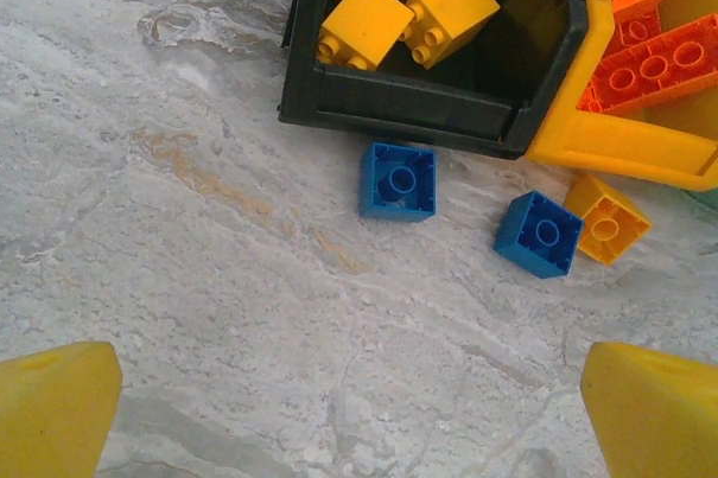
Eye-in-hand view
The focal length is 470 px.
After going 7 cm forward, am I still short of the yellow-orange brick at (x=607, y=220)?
Yes.
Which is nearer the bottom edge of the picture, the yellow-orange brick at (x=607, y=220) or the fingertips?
The fingertips.
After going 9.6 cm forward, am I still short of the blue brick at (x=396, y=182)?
Yes.
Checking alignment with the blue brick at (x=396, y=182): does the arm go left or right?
right
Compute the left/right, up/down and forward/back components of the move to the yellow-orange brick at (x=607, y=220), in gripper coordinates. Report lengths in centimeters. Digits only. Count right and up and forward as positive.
+13.2, -4.3, +14.2
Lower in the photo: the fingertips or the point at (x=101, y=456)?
The point at (x=101, y=456).
